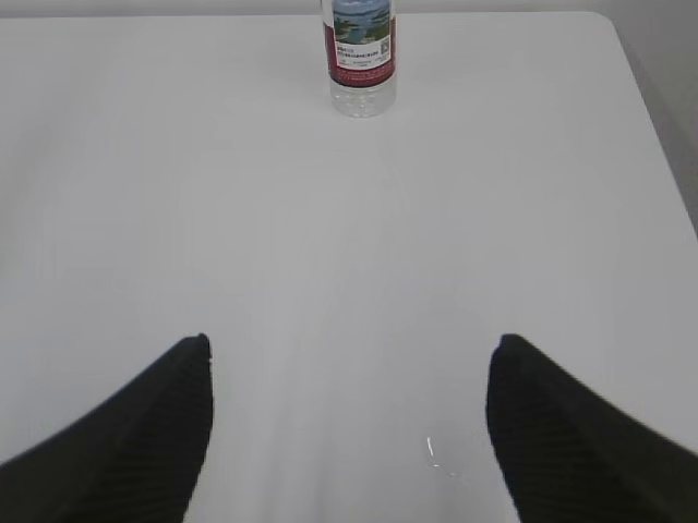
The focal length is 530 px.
<question>Can you tell how far pixel (167, 190) is from the camera? I need it in mm. Format: JSON</question>
<answer>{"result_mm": 462}</answer>
<question>I'd like the distance from the camera to pixel (276, 400). I need it in mm. Format: JSON</question>
<answer>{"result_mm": 339}</answer>
<question>Estimate depth: pixel (131, 196). I need it in mm. Format: JSON</question>
<answer>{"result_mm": 460}</answer>
